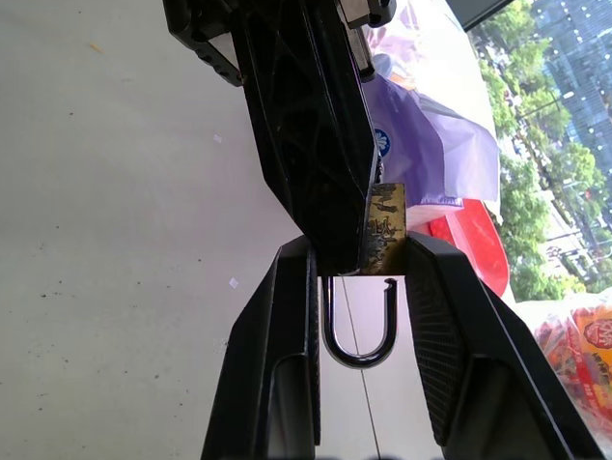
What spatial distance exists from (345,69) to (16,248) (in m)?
0.147

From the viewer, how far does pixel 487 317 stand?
0.211ft

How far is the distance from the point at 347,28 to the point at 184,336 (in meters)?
0.156

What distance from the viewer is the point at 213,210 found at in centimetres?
23.1

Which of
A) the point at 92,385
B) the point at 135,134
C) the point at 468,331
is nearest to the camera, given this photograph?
the point at 468,331

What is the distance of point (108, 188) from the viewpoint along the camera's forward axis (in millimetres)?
187

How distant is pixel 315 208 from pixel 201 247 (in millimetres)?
136

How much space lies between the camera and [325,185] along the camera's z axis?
0.305 ft

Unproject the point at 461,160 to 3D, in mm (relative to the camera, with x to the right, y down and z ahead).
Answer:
(110, -49, 269)

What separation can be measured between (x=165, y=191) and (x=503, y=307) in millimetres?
186

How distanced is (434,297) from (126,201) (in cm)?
16.8

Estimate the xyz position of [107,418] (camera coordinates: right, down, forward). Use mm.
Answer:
(-81, 77, 153)

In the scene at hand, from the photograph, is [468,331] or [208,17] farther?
[208,17]

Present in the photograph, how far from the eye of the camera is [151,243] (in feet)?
0.631

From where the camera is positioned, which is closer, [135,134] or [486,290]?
[486,290]

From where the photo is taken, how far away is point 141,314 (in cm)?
17.8

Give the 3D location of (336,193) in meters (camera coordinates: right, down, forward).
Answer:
(0.007, -0.009, 0.093)

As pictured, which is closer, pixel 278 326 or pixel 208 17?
pixel 278 326

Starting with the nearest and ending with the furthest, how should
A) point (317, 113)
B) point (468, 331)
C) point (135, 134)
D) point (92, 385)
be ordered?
point (468, 331) < point (317, 113) < point (92, 385) < point (135, 134)

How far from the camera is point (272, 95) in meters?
0.092

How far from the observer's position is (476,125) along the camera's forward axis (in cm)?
27.3

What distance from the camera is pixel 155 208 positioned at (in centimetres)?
20.2

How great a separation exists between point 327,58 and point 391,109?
0.645ft
